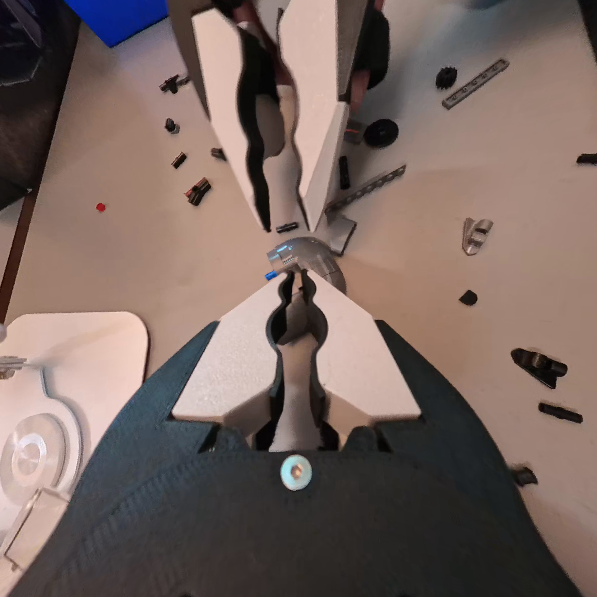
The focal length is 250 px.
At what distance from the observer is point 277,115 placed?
168mm

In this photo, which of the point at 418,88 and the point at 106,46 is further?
the point at 106,46

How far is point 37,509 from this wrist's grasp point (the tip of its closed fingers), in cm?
24.6

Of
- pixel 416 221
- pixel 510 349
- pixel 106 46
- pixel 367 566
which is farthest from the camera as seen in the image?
pixel 106 46

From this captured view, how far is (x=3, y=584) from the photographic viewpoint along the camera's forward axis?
175 mm

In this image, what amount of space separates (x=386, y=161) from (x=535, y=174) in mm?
93

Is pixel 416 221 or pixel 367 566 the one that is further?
pixel 416 221

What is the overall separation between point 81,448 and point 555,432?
1.008ft

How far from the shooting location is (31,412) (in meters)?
0.206

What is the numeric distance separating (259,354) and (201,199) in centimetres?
19.0

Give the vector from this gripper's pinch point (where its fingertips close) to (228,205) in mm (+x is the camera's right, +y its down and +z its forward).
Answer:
(-60, -64, 61)

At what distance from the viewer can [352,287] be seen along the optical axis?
0.568 feet

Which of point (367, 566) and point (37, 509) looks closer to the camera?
point (367, 566)

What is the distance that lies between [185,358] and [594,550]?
8.08 inches

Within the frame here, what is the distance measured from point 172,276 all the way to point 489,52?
29.7 cm

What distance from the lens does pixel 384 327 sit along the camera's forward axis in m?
0.092

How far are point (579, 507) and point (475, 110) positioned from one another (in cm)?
24.2

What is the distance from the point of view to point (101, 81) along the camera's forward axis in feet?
0.968

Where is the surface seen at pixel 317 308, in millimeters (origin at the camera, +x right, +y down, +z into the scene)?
(8, 4, 101)

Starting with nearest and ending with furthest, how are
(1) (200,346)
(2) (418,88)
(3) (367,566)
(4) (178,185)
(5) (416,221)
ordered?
(3) (367,566), (1) (200,346), (5) (416,221), (2) (418,88), (4) (178,185)

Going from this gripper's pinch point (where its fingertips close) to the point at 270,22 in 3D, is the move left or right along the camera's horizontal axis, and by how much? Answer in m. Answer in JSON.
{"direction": "left", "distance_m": 0.027}

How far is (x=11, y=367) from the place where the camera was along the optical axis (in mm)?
198

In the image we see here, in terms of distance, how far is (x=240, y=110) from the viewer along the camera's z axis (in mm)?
129

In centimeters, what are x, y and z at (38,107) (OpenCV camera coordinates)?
(-30.0, -22.1, 28.9)

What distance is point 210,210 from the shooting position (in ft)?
0.710

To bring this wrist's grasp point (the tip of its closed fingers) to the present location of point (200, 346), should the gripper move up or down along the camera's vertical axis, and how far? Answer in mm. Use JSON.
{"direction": "down", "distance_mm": 31}

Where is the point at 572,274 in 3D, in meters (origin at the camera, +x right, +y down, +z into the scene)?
(0.157, -0.014, 0.144)
